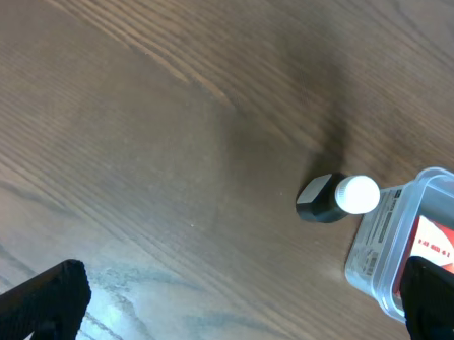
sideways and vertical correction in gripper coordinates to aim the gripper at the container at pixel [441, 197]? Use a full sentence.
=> Aligning the claw with the container at pixel [441, 197] in the gripper's frame takes 19.9 cm right and 10.2 cm down.
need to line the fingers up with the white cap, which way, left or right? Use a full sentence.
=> Compared with the jaws, the white cap is off to the right.
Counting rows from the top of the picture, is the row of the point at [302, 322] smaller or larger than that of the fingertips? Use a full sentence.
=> The row number is larger for the point at [302, 322].
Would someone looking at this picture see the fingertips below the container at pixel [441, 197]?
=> Yes.
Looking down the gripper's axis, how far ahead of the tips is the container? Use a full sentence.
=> Along where the gripper points, the separation between its tips and the container is 20.0 cm.
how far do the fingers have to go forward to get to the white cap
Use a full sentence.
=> Along the gripper's pointing direction, the white cap lies ahead of the fingertips by 15.0 cm.
